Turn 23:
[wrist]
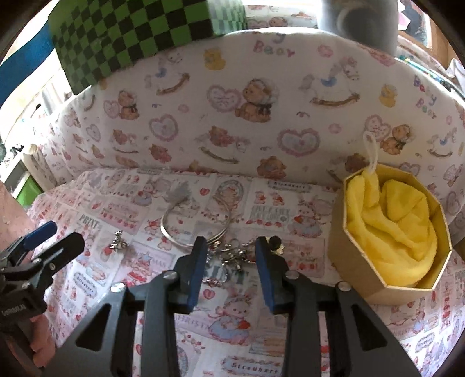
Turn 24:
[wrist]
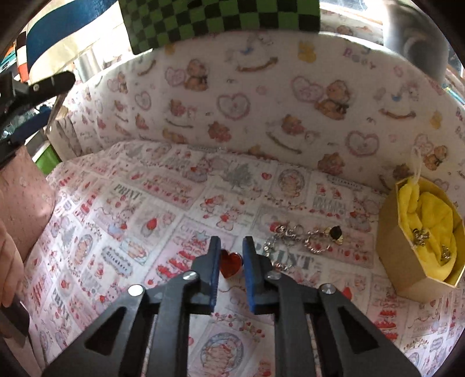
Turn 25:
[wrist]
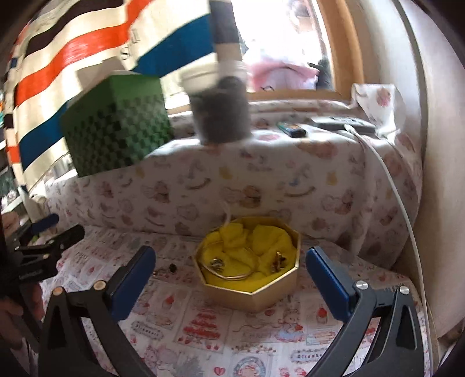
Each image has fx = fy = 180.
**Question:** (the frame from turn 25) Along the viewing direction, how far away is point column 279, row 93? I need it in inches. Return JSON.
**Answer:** {"answer_in": 11.6}

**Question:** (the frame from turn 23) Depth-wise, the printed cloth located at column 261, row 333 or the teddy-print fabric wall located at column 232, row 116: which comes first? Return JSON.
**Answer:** {"answer": "printed cloth"}

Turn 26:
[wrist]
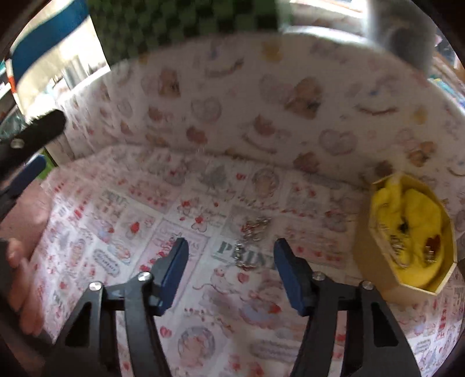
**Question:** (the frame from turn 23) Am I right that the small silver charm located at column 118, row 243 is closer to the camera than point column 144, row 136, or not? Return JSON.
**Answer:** {"answer": true}

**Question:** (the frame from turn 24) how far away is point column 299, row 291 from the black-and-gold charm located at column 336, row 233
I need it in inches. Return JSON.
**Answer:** {"answer_in": 3.4}

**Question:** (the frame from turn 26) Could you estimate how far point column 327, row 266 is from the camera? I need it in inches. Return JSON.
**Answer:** {"answer_in": 4.8}

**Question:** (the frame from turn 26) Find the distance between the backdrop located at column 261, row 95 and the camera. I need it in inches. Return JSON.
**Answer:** {"answer_in": 5.2}

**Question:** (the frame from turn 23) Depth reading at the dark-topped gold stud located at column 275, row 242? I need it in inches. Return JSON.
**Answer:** {"answer_in": 5.3}

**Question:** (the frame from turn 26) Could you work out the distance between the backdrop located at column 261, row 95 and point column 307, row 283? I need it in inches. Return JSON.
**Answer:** {"answer_in": 5.6}

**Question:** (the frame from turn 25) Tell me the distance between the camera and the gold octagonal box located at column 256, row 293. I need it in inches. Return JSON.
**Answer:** {"answer_in": 5.4}

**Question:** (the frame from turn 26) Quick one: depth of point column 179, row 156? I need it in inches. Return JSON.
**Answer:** {"answer_in": 8.6}

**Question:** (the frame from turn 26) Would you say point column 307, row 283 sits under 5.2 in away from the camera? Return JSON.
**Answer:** {"answer": true}

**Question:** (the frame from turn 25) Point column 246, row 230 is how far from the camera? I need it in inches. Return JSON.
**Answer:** {"answer_in": 9.6}

